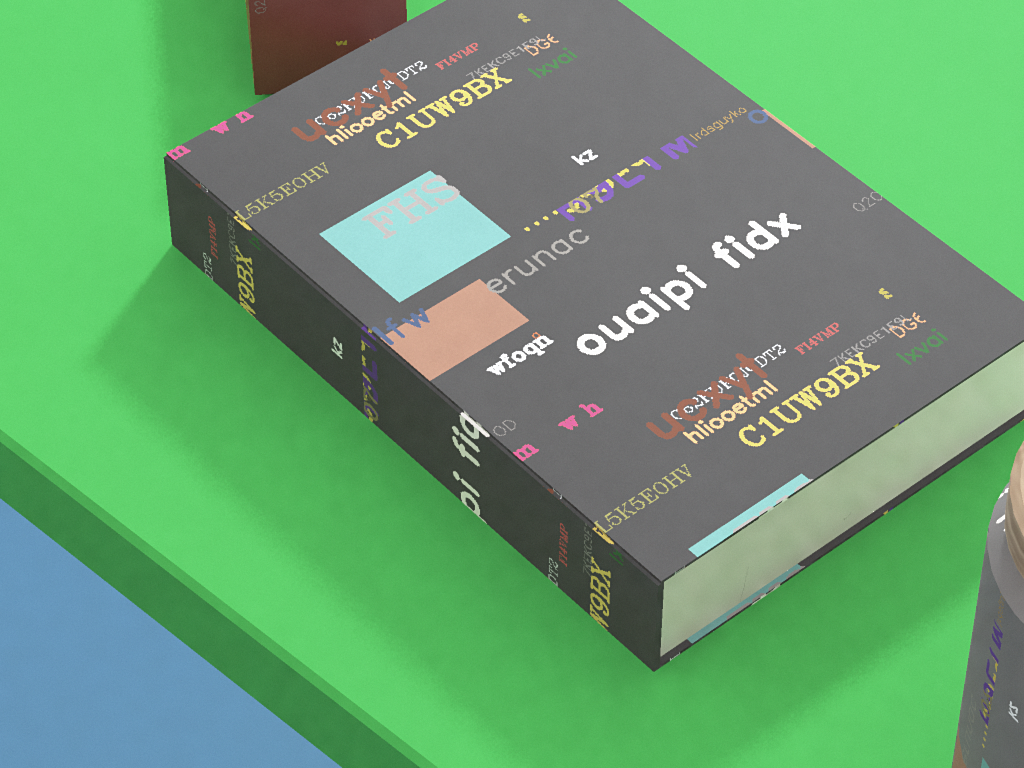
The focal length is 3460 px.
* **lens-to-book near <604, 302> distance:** 914 mm.
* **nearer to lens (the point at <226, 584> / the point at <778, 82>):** The point at <226, 584>.
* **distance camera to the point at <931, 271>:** 922 mm.
